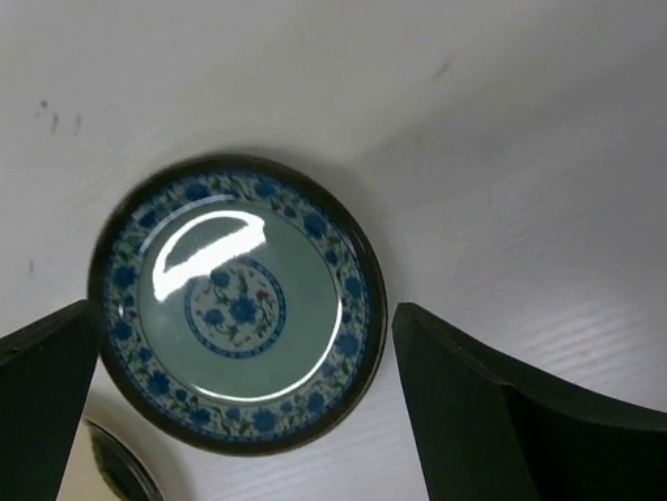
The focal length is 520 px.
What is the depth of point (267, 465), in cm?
27.3
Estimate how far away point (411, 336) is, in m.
0.133
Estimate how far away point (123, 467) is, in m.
0.289
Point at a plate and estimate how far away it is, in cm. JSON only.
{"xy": [237, 285], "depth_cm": 25.9}
